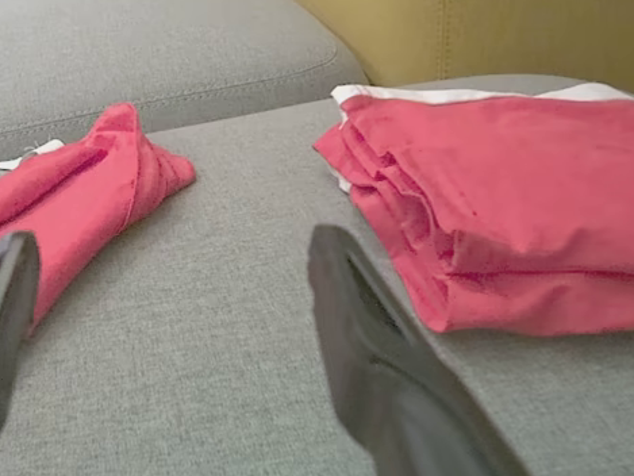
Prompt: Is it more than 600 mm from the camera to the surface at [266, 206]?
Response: no

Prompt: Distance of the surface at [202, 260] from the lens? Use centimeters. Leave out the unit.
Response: 29.6

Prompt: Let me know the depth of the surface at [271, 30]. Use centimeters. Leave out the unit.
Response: 67.6

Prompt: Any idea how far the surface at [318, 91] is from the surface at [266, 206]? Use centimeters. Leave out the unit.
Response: 33.1

